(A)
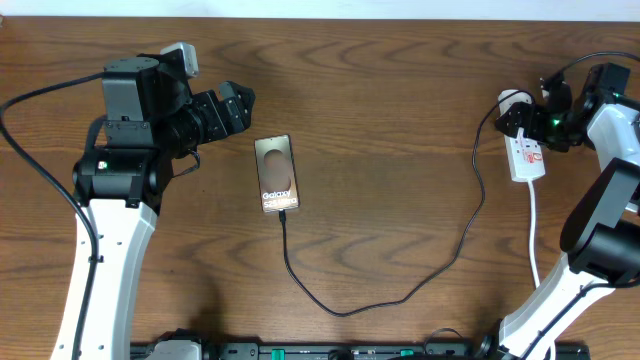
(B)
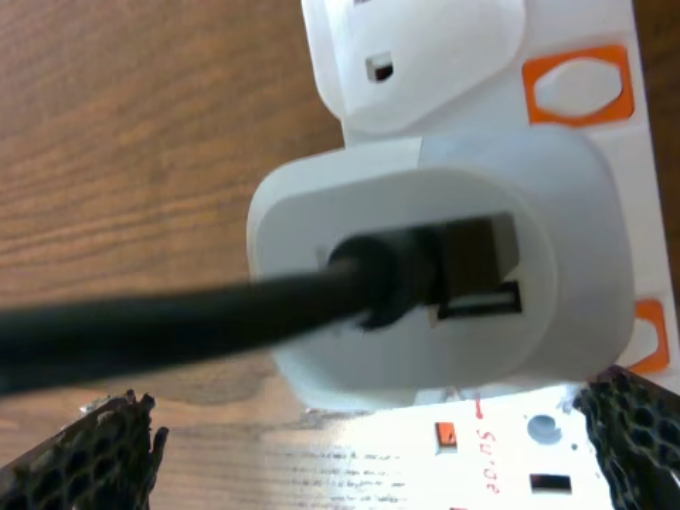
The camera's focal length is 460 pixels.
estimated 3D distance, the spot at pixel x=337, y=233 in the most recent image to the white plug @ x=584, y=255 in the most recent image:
1.5 inches
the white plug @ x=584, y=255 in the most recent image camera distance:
2.6 inches
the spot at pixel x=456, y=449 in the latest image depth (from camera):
4.4 inches
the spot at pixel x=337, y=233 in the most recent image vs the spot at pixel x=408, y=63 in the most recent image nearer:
The spot at pixel x=337, y=233 in the most recent image
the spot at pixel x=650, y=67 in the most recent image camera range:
4.2 inches
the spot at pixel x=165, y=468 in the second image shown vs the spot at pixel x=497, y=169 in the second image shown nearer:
The spot at pixel x=497, y=169 in the second image shown
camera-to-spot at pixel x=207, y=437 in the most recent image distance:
6.9 inches
